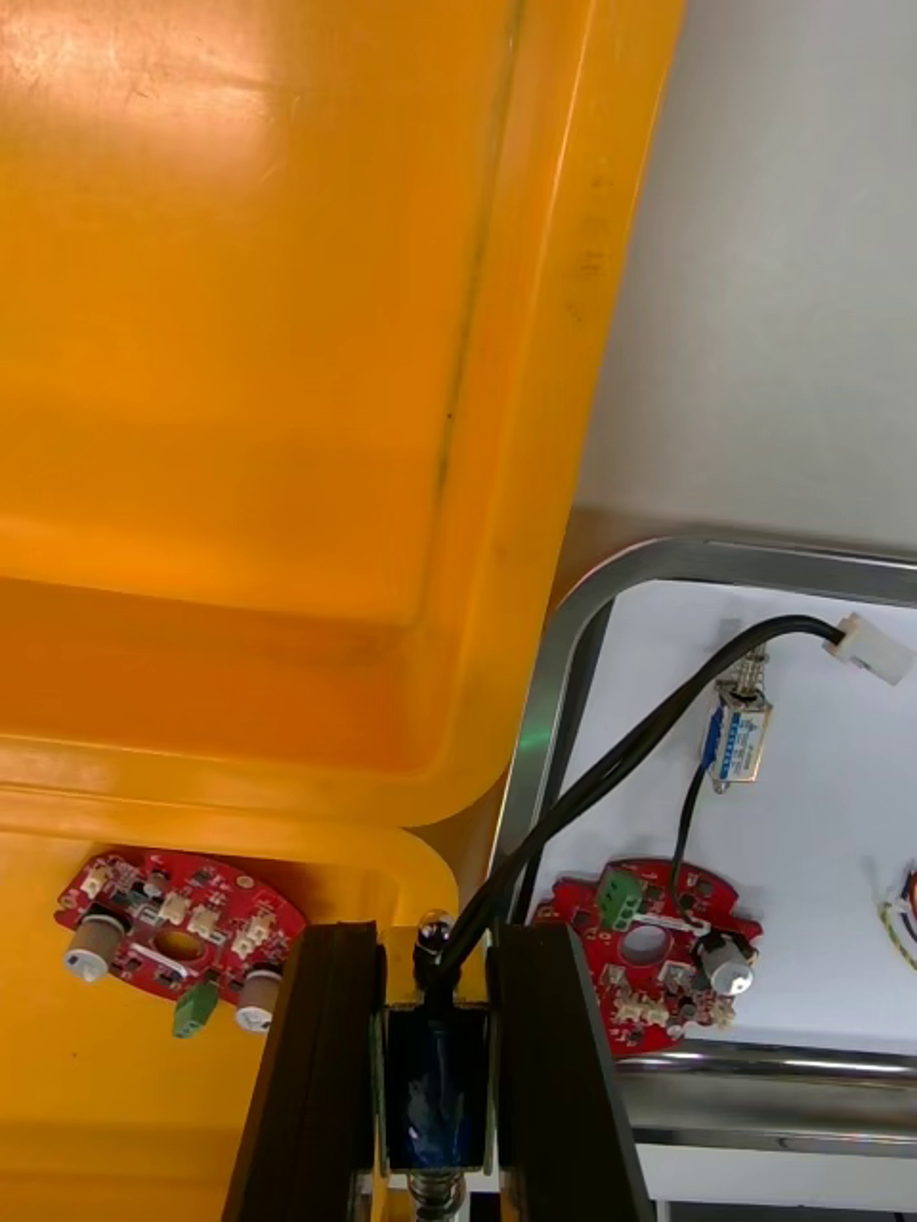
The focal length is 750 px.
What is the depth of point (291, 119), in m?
0.175
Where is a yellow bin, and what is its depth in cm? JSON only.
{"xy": [295, 392], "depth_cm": 20.1}
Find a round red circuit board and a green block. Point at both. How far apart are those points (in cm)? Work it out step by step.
Round red circuit board: pixel (176, 923), depth ≈ 25.7 cm
Green block: pixel (619, 898), depth ≈ 26.3 cm
Difference across the image ≈ 15.4 cm
Depth difference = 26.3 - 25.7 = 0.6 cm
Distance = sqrt(difference across the image^2 + depth difference^2) = sqrt(15.4^2 + 0.6^2) = 15.4 cm
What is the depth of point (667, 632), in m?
0.233
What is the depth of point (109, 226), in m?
0.183
